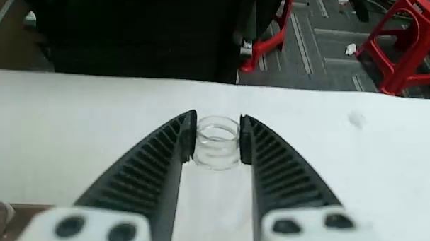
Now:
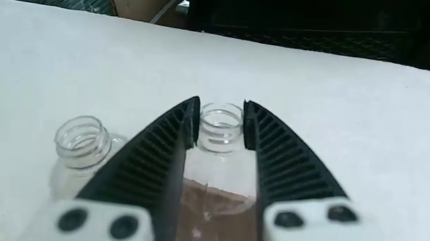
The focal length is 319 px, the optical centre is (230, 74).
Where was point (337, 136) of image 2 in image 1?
[151, 117]
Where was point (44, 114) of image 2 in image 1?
out of view
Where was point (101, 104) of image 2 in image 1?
out of view
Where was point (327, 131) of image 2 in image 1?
[145, 115]
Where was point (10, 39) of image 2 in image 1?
out of view
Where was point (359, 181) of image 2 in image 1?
hidden
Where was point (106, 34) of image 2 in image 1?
out of view
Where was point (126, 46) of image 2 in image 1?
out of view
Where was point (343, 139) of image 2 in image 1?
[155, 119]
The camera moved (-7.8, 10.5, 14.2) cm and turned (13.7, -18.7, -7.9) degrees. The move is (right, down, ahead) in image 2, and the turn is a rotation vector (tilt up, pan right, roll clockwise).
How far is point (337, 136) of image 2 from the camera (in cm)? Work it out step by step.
In image 1: (151, 117)
Lens distortion: small
Corrected for the turn = (151, 117) rotated by (-13.7, 18.7, 7.9) degrees = (245, 192)
Shift in x = 245 - 337 = -92 px
Pixels from centre = 245 - 230 = 15 px
Depth = (focal length * move right - pixels from centre * move ahead) / shift = (319 * (-7.8) - 15 * 14.2) / (-92) = (-2488.2 - 213) / (-92) = -2701.2 / (-92) = 29.4 cm
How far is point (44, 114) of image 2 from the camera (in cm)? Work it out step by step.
In image 1: out of view, so can't triangulate
Estimated depth ~ 29.8 cm
